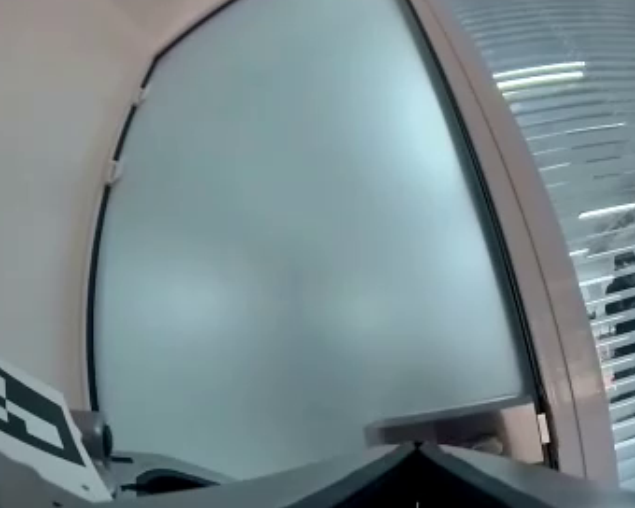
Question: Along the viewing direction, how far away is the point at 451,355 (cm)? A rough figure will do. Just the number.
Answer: 25

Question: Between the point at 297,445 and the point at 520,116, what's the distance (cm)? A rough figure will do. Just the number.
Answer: 48

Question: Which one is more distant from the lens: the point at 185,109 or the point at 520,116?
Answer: point at 185,109

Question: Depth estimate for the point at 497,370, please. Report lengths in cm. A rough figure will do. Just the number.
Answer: 22

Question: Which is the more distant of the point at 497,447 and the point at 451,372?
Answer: point at 451,372

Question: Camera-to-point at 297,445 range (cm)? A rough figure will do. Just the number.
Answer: 30

